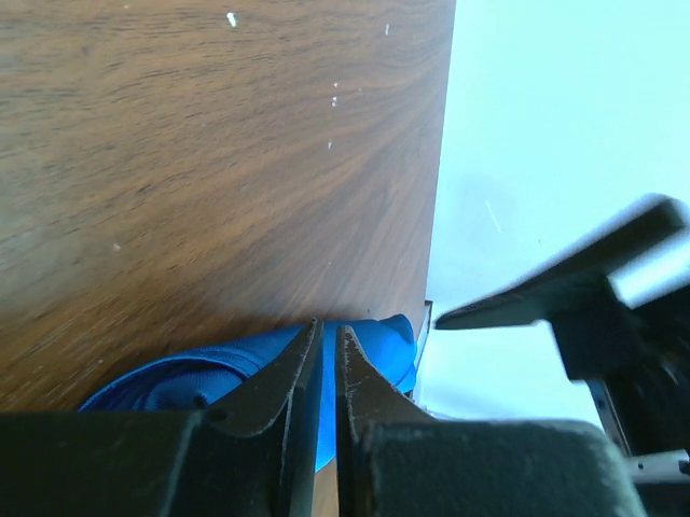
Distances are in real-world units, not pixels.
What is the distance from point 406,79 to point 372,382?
292mm

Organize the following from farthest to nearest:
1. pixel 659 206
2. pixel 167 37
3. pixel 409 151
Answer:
pixel 409 151 > pixel 659 206 > pixel 167 37

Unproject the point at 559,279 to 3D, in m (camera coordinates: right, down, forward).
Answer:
(0.104, 0.009, 0.211)

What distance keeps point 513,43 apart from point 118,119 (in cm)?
61.6

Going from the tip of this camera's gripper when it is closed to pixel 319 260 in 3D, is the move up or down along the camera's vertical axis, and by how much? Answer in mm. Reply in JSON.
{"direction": "up", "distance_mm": 25}

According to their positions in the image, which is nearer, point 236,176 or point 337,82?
point 236,176

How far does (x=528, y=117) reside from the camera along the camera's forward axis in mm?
604

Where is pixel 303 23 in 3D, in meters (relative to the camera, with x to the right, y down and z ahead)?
(-0.018, -0.086, 0.151)

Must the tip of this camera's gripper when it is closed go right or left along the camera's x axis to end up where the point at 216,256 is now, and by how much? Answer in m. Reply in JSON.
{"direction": "left", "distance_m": 0.032}

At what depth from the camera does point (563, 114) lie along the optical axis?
0.588m

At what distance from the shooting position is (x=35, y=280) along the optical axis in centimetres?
7.3

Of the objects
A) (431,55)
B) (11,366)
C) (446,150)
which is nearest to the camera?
(11,366)

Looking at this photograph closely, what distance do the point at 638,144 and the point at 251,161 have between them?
62.9cm

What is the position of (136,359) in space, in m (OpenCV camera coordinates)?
(-0.051, 0.023, 0.099)

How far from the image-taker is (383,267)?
0.354m

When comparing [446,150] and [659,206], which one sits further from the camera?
[446,150]

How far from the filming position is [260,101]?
0.132m

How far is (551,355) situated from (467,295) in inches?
7.78

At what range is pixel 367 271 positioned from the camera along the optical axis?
0.301 m

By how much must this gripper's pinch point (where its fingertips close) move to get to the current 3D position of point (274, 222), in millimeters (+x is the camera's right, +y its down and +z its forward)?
(-20, -39, 6)

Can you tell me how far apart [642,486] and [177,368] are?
181 millimetres

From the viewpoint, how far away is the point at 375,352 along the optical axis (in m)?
0.237

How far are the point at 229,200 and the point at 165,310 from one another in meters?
0.038

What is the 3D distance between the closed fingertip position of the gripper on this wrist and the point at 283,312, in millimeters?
34

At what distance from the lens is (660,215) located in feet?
0.605

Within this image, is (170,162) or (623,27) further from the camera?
(623,27)

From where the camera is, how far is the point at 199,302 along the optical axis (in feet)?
0.391
